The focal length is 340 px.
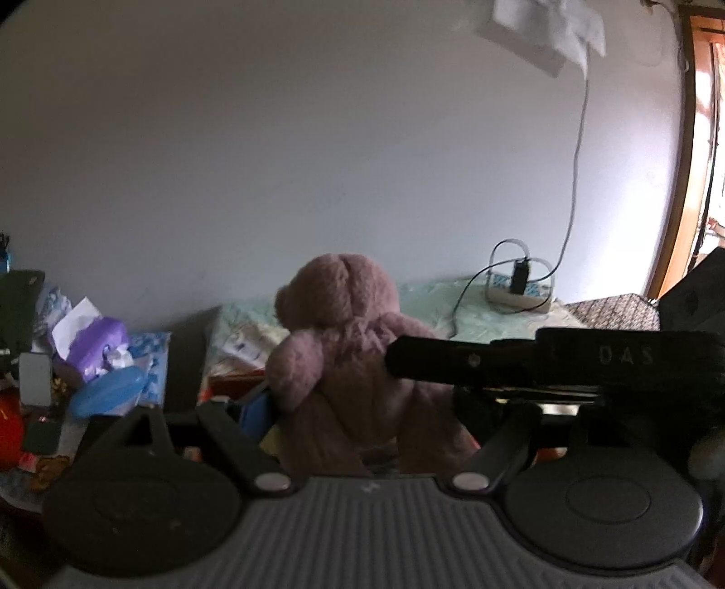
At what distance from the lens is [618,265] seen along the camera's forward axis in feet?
3.400

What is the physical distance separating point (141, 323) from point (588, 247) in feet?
4.237

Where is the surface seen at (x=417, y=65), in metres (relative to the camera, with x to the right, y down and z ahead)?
(0.086, -0.479, 0.557)

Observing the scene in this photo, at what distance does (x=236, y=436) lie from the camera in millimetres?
76

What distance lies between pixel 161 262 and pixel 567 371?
711mm

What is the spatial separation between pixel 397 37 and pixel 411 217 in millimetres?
397

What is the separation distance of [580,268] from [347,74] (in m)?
0.915

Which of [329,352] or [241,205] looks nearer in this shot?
[329,352]

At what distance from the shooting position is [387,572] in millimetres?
38

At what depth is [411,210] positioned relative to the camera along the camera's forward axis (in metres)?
0.710

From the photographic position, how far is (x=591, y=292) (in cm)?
104.3

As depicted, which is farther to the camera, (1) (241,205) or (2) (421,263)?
(2) (421,263)

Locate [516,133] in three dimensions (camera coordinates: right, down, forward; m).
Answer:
(0.342, -0.406, 0.689)

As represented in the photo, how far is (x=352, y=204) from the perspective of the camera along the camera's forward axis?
665 mm

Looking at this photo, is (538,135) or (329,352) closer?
(329,352)

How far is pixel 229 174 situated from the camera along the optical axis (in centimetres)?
56.3

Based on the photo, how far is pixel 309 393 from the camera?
0.414 ft

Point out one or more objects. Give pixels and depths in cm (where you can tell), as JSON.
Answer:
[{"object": "power strip", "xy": [518, 300], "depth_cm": 70.6}, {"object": "pink teddy bear", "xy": [349, 354]}, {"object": "pale green sheet", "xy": [476, 317], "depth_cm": 67.5}, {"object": "blue lid", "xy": [108, 394], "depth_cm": 38.6}]
